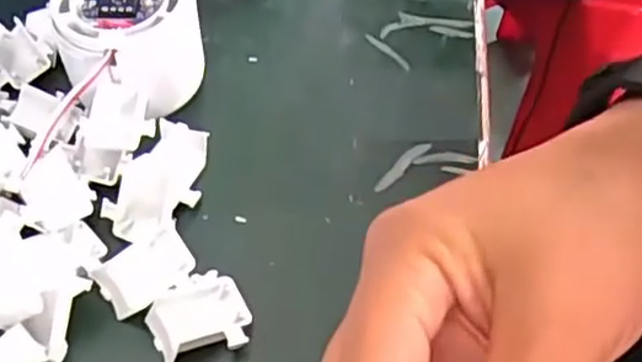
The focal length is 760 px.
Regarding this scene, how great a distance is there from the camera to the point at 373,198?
30.0cm

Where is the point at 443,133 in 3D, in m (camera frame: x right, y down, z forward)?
(0.050, -0.020, 0.316)

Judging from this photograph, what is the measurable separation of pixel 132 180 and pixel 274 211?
0.189ft

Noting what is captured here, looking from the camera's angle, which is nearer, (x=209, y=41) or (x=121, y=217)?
(x=121, y=217)

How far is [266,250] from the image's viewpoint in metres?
0.288

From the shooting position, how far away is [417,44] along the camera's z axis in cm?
34.8

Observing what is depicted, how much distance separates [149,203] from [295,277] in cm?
6.4

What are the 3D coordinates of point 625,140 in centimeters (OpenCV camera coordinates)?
(8.5, -1.2, 22.1)

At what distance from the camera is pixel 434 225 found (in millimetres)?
205

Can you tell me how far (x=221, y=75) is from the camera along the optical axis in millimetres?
335

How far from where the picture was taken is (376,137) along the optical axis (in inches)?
12.42

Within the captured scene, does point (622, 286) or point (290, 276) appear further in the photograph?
point (290, 276)

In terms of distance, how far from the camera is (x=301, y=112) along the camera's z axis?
324 mm

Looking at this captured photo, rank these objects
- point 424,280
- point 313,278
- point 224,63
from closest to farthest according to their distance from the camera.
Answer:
point 424,280
point 313,278
point 224,63

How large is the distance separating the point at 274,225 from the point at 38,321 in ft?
0.302

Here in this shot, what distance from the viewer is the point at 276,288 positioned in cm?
28.0

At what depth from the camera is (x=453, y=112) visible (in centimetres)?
32.4

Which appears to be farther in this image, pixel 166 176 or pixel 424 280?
pixel 166 176

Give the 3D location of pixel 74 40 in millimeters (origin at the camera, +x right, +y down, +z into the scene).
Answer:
(-95, -54, 282)

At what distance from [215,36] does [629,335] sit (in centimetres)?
22.0

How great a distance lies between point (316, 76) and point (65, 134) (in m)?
0.111

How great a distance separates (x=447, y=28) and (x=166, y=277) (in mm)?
173

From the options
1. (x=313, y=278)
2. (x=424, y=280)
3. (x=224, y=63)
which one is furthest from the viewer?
(x=224, y=63)
